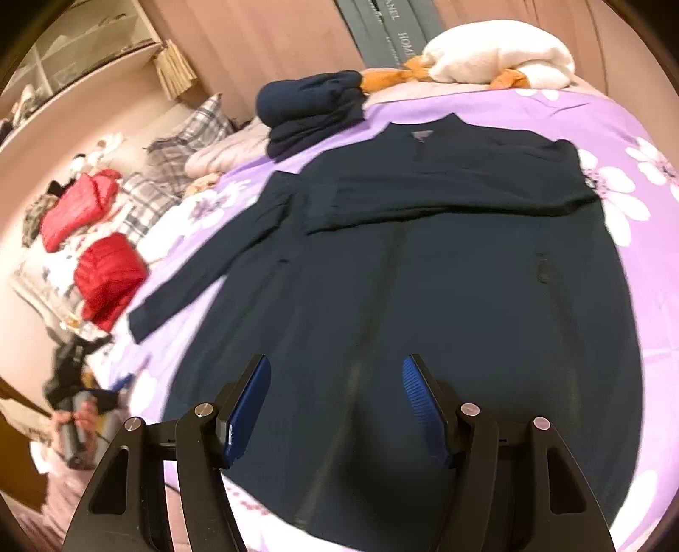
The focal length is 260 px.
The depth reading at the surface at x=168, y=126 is 104.5 cm.
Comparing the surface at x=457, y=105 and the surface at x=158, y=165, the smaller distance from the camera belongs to the surface at x=457, y=105.
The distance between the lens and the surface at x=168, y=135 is 85.3 cm.
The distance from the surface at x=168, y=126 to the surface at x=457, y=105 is 147.1 cm.
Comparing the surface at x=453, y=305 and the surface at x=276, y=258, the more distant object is the surface at x=276, y=258.
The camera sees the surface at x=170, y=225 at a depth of 63.5 cm.
